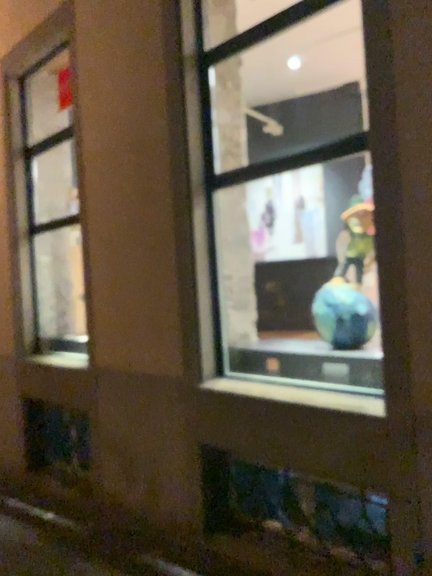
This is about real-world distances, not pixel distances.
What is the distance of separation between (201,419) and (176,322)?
26.9 inches

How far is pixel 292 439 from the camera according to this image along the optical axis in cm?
338

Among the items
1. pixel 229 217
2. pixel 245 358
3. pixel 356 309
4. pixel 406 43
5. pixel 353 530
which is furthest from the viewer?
pixel 229 217

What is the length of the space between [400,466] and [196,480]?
5.56 ft

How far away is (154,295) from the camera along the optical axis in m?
4.41

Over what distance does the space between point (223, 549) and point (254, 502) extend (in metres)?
0.43

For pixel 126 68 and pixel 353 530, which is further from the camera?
pixel 126 68

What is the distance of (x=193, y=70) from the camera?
410cm

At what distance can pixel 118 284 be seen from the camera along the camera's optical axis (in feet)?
15.8

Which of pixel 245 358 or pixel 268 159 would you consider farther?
pixel 245 358

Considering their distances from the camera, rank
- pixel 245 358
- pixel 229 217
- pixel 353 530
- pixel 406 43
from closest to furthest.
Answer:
pixel 406 43
pixel 353 530
pixel 245 358
pixel 229 217

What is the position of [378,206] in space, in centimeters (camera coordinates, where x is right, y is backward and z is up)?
(78, -286, 39)

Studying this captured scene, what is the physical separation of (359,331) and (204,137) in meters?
1.69

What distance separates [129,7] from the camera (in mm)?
4555

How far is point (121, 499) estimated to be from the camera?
4910 millimetres

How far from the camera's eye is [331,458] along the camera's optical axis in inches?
125

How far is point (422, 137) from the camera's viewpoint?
2.67 m

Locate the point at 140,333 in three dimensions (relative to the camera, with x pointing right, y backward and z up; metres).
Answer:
(-0.57, -4.59, -0.35)

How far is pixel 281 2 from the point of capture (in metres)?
3.77

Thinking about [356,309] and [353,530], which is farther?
[356,309]

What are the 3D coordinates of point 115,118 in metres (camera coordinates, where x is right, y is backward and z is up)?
(-0.79, -4.72, 1.34)

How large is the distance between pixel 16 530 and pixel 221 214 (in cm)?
298

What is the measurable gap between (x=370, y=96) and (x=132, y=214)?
2.26m
